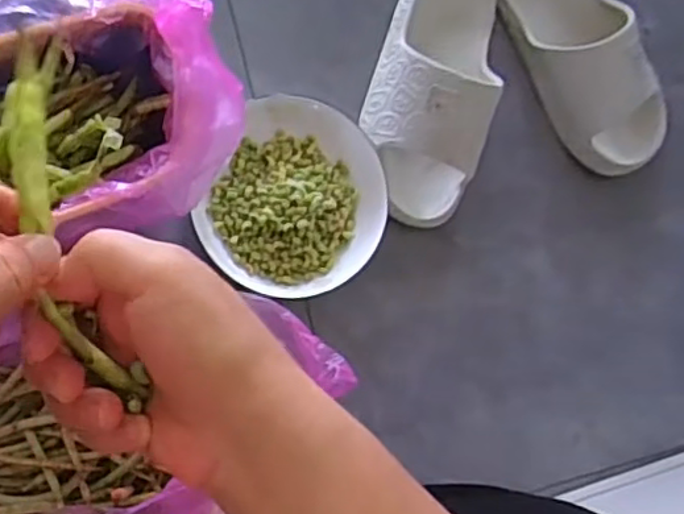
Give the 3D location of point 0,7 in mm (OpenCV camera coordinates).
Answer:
(-239, -176, 509)

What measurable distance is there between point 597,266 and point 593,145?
12.7cm

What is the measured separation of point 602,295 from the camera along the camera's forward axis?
0.875 metres

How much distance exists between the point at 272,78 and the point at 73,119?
26.4cm

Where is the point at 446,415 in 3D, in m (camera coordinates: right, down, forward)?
(0.096, 0.157, 0.770)

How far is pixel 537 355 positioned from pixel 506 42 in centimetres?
31.4

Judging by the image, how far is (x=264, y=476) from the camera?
0.242m

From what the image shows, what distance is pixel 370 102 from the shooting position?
0.780 meters

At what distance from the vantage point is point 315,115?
28.99 inches

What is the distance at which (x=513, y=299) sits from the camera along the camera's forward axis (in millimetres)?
825

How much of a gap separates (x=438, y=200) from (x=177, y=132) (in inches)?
12.41

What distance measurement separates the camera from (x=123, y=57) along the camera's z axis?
570 millimetres

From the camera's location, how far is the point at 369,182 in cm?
74.5

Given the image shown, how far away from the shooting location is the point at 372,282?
29.92 inches

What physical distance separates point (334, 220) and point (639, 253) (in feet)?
1.152

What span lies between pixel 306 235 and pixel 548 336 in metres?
0.295

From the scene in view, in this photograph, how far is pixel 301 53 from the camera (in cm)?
78.7

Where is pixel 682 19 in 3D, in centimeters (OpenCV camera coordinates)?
(35.8, -25.6, 97.9)
